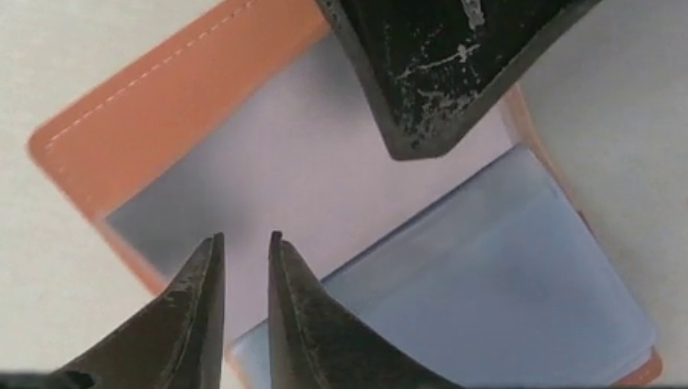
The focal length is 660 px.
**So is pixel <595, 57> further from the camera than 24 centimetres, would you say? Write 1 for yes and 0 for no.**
0

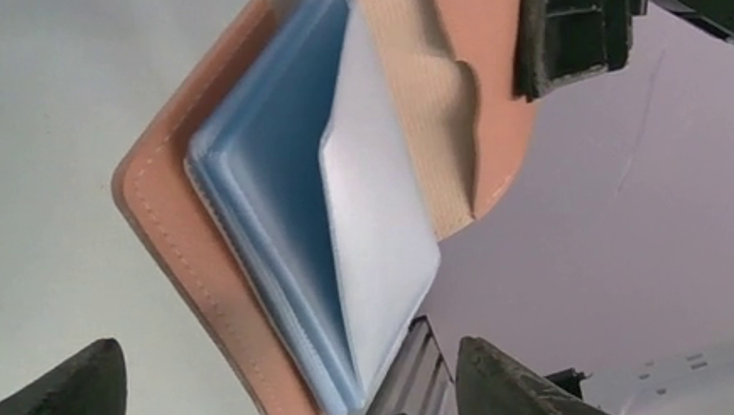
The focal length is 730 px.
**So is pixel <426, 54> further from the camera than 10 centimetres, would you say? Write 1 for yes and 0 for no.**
1

